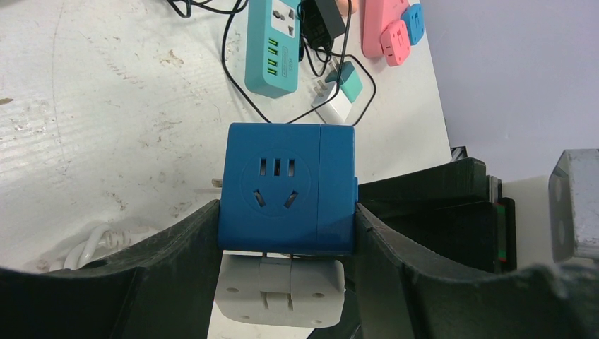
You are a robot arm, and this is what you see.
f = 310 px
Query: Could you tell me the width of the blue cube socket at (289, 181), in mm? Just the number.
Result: 59
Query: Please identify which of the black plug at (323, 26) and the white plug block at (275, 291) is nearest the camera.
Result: white plug block
